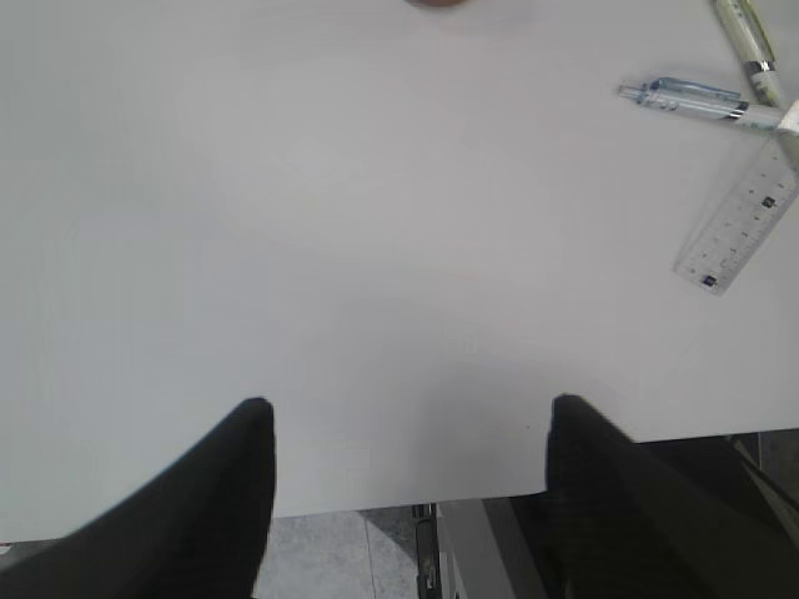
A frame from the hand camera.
Prompt: left shift needed to align gripper with the pale pen @ [745, 31]? (Y/N)
Response: N.

Prompt: Tell me how much farther the gripper must advance to line up with the blue pen @ [699, 101].
Response: Roughly 23.7 cm.

Prompt: Tell me the along-axis distance from the gripper's tips to the pale pen @ [745, 31].
Response: 25.0 cm from the fingertips.

Prompt: How much left-right adjustment before the fingers are lined up with the blue pen @ [699, 101]?
Response: It comes to 15.3 cm right.

